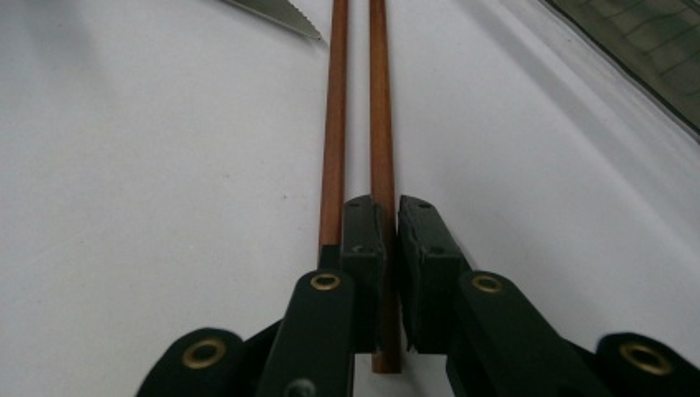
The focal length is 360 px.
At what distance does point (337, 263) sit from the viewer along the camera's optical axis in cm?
7.9

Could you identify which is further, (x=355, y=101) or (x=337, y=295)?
(x=355, y=101)

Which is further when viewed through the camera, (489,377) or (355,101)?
(355,101)

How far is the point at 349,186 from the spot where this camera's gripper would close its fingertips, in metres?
0.016

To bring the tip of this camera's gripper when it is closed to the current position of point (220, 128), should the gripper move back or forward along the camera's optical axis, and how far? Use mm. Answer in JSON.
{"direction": "forward", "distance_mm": 19}

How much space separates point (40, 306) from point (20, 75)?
0.098m

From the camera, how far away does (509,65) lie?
0.136 metres

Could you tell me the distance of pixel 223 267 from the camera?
111 millimetres

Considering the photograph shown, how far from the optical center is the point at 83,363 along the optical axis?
0.336ft

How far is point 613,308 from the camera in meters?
0.102

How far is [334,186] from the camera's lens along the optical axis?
115 millimetres

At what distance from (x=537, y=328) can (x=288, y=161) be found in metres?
0.092

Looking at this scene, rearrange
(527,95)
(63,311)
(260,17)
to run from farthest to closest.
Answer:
1. (260,17)
2. (527,95)
3. (63,311)

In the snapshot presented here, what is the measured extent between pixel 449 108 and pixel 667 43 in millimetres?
70

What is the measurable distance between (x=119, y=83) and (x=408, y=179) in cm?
11.9

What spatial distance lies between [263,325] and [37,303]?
7.1cm

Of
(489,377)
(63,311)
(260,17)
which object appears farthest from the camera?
(260,17)

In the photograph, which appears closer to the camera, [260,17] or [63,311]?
[63,311]

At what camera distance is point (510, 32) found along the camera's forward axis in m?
0.142

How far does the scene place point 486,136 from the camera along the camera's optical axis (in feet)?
0.409

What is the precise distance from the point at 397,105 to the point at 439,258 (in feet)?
0.257

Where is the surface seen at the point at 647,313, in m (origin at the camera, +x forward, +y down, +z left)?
(0.101, 0.033, -0.085)

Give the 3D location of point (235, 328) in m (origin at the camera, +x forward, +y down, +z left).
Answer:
(0.104, 0.038, 0.033)

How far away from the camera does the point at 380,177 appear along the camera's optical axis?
119mm

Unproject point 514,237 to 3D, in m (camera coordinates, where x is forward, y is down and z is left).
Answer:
(0.111, 0.012, -0.051)

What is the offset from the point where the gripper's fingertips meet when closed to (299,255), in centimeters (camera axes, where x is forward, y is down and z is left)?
(-0.1, 1.1, 2.4)

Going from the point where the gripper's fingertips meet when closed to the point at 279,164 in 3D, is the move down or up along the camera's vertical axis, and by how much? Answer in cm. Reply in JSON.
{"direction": "up", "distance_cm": 1.8}
